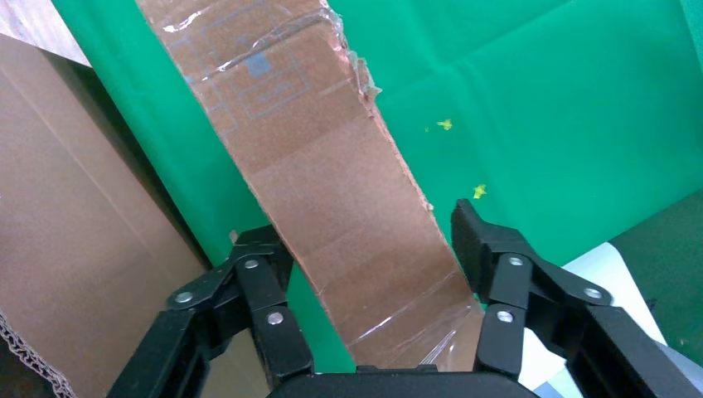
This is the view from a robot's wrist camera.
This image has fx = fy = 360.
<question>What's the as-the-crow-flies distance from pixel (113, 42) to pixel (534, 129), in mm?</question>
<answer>421</answer>
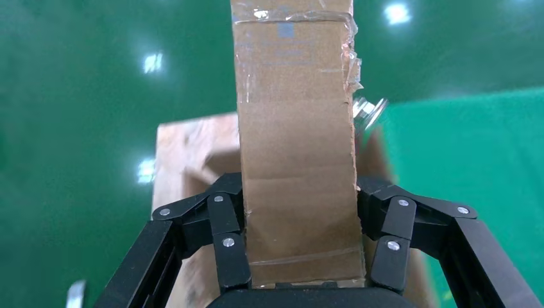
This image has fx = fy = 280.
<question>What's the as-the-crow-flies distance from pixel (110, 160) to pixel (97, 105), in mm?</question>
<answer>152</answer>
